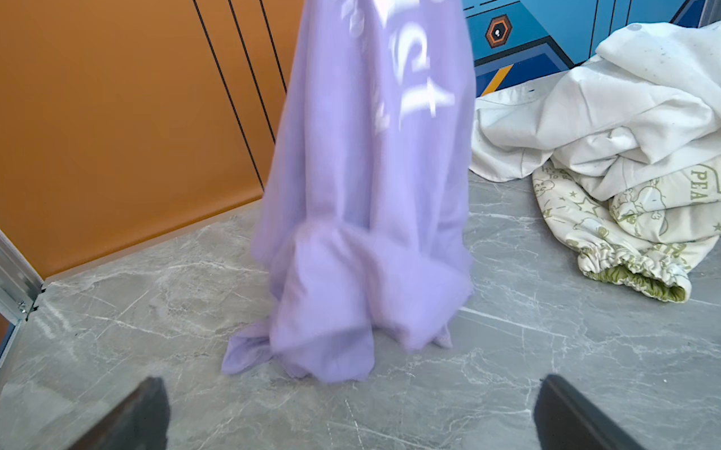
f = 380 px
Question: The point at x=174, y=427 closer than 45 cm to the lens?
Answer: Yes

Question: The point at x=602, y=18 — depth? (in cm) Leave out the unit.
Answer: 61.2

Question: The point at x=674, y=31 — depth? (in cm) Leave out the unit.
Answer: 39.6

